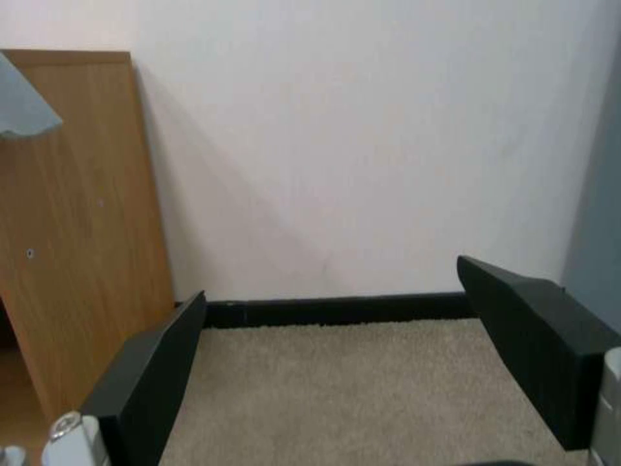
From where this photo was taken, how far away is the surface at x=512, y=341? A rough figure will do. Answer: around 0.10 m
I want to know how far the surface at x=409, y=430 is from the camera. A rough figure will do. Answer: around 0.51 m
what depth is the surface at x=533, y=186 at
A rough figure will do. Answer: around 0.60 m
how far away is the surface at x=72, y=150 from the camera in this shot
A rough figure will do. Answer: around 0.41 m
